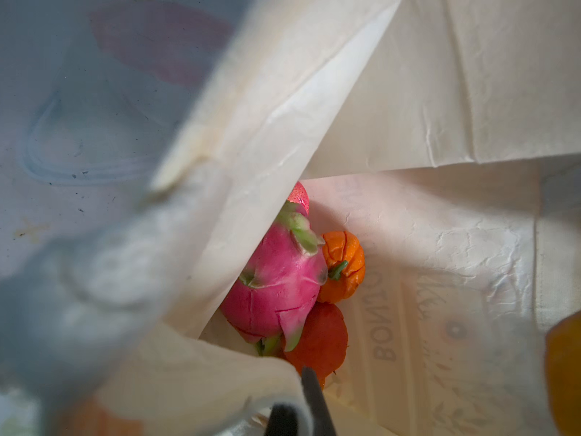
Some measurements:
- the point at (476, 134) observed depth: 9 cm
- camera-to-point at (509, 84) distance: 8 cm
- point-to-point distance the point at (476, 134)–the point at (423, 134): 2 cm
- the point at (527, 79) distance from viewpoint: 8 cm
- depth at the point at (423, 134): 10 cm
